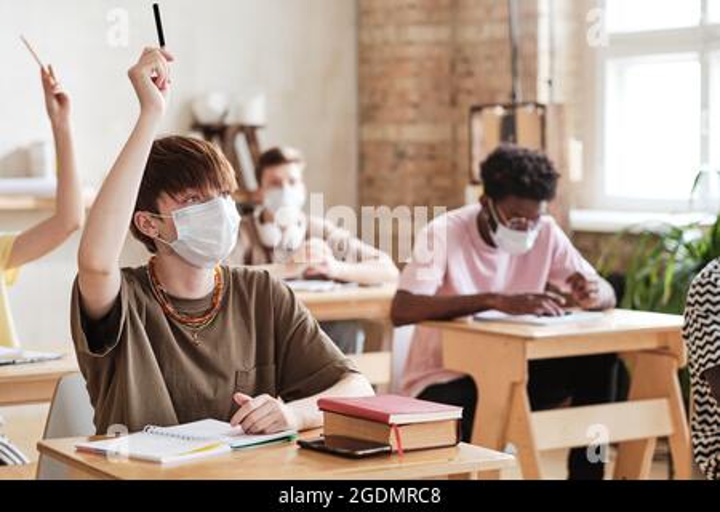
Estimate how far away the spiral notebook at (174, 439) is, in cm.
218.2
